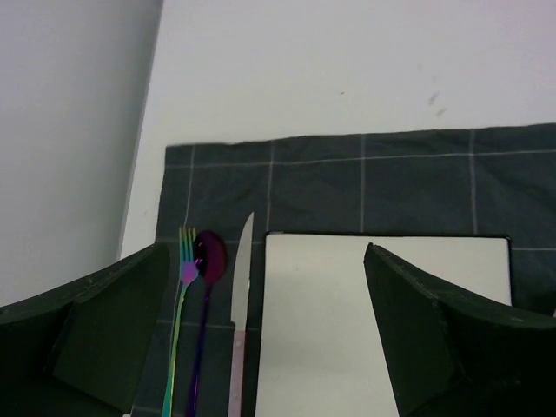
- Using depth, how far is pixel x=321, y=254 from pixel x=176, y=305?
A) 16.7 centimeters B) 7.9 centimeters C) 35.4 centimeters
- A) 16.7 centimeters
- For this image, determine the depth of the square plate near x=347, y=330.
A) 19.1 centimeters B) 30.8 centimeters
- B) 30.8 centimeters
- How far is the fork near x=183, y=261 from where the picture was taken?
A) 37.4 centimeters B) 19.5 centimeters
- A) 37.4 centimeters
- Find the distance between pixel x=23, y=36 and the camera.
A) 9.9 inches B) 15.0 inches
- B) 15.0 inches
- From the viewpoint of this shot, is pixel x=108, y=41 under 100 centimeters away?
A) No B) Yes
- B) Yes
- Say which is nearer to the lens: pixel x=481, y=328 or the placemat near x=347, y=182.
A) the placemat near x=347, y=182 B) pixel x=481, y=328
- B) pixel x=481, y=328
